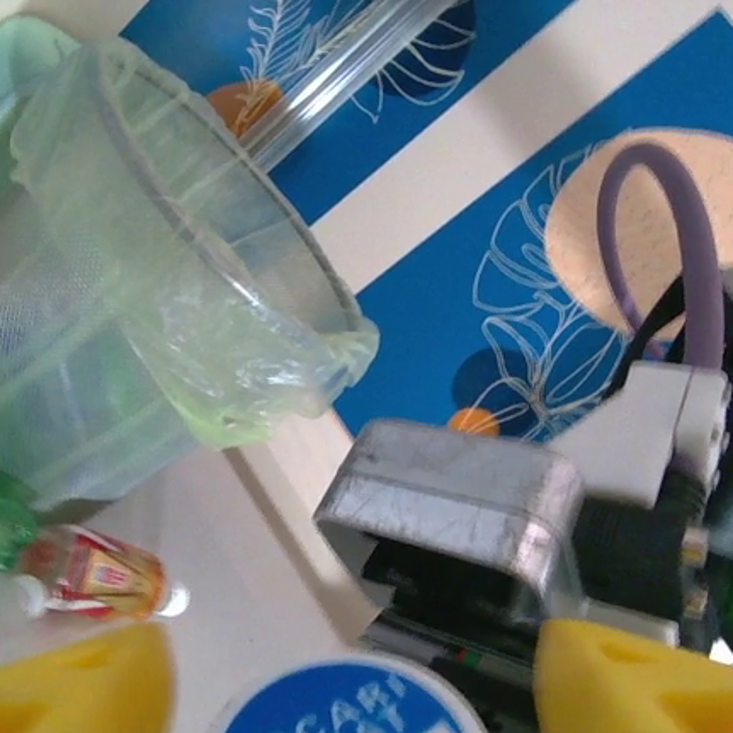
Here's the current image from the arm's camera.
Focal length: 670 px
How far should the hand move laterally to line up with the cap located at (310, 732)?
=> left: 0.5 centimeters
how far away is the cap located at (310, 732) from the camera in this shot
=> approx. 8.0 centimeters
